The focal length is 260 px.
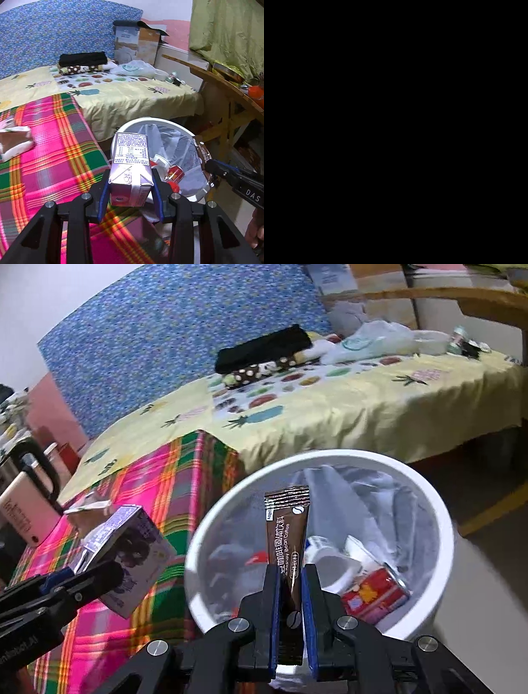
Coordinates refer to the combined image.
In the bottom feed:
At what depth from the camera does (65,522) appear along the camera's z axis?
45.5 centimetres

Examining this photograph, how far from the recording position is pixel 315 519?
32.4 cm

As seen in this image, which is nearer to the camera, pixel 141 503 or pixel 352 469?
pixel 352 469

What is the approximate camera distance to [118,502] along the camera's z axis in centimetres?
40.5

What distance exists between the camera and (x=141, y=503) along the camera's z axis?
0.371m

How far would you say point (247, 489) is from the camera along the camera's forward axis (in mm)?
302

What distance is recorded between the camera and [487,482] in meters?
0.715

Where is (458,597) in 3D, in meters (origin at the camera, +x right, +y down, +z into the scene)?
(0.503, 0.296, 0.493)

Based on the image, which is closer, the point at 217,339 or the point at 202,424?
the point at 202,424

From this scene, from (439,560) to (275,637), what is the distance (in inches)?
5.61

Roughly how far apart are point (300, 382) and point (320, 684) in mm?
831

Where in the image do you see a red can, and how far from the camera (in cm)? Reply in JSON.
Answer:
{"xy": [375, 594], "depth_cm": 23.0}

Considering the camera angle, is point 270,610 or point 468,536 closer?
point 270,610

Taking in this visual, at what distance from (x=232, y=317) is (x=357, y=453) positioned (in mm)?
1284

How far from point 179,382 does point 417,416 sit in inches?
48.75

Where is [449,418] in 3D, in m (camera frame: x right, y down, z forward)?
(0.467, -0.171, 0.540)

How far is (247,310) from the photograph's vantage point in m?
1.203

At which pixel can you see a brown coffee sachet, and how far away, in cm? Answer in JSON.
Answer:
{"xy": [286, 532], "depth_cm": 13.1}

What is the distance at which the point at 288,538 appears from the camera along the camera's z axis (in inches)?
5.08
